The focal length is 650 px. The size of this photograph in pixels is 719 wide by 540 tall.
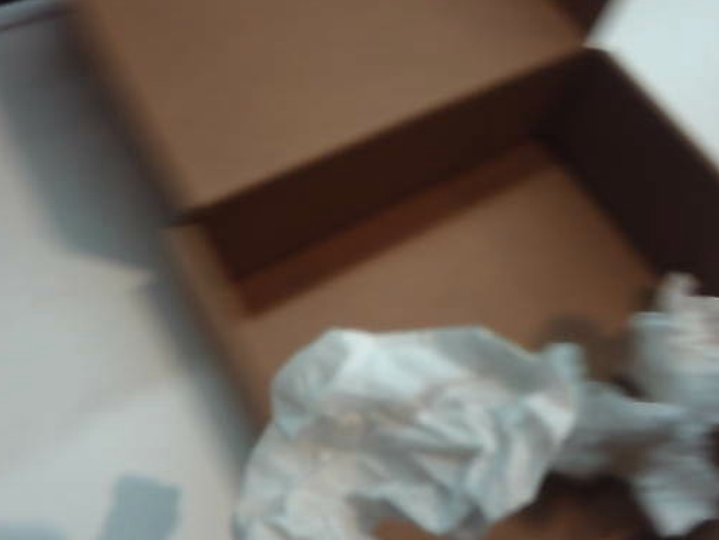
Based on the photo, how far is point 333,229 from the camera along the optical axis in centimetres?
29.0

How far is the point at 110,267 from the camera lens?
0.887 feet

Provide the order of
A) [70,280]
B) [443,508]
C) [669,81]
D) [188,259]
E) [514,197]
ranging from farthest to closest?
1. [669,81]
2. [514,197]
3. [70,280]
4. [188,259]
5. [443,508]

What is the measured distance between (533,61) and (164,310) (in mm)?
188

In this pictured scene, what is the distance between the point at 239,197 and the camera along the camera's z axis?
0.231m

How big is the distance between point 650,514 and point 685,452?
4.2 centimetres

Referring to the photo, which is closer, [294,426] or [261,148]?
[294,426]

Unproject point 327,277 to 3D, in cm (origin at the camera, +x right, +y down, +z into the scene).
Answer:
(-1.4, 0.3, 28.5)

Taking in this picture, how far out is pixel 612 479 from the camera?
264 mm

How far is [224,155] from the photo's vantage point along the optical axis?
0.235 meters

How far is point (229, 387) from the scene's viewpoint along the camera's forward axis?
0.256 meters

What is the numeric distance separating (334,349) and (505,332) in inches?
7.80

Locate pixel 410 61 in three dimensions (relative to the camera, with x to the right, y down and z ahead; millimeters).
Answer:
(21, -86, 272)

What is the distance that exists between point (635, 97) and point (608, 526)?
0.594 ft

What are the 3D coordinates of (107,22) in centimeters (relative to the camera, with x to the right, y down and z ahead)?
(-9.6, -9.5, 25.5)

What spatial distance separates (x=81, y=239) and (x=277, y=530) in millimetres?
219

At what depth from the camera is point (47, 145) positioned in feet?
0.956

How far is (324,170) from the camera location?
249 millimetres

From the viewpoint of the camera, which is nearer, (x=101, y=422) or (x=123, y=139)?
(x=101, y=422)

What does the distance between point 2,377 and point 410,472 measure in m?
0.203

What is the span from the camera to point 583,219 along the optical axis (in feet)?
1.064

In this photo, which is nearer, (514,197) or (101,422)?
(101,422)

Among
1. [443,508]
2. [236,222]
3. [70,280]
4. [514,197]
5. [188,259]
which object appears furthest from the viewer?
[514,197]
